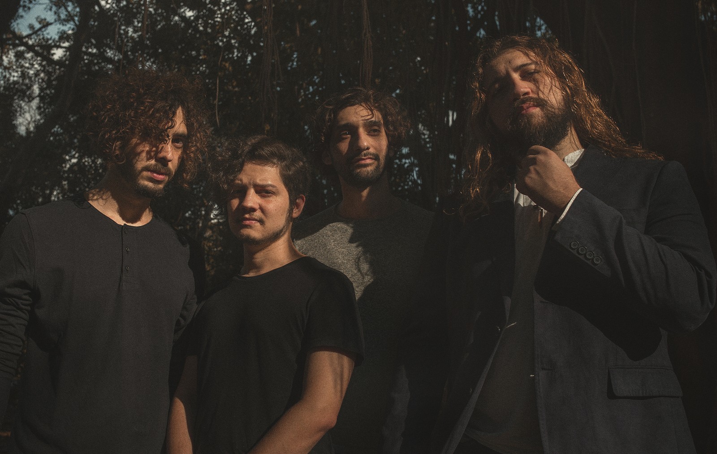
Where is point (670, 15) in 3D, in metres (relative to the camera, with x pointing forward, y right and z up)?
(2.24, 1.17, 0.80)

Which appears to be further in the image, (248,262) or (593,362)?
(248,262)

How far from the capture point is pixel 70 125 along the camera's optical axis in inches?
299

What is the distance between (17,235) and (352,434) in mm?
1191

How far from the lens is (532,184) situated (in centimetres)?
144

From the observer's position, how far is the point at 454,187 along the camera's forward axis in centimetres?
271

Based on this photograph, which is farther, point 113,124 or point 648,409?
point 113,124

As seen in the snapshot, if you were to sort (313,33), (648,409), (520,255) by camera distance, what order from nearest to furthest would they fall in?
(648,409), (520,255), (313,33)

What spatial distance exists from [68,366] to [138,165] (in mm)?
680

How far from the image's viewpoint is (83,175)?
24.3 feet

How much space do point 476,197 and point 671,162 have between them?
54 cm

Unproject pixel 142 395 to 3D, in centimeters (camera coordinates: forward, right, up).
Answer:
(176, -64, -50)

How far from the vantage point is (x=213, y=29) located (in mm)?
5707

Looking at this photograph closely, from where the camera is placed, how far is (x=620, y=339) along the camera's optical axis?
1.39 metres

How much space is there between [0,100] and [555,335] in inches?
368

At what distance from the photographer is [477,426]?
1.54m

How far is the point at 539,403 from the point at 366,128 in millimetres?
1359

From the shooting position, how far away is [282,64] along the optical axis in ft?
16.5

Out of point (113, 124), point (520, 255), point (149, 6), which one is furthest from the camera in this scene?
point (149, 6)

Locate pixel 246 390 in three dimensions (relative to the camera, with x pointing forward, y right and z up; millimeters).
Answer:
(1626, -305, -447)

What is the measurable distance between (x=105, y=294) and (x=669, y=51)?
215 centimetres

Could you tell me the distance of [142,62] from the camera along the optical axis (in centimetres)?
242

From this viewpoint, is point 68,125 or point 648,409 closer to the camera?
point 648,409
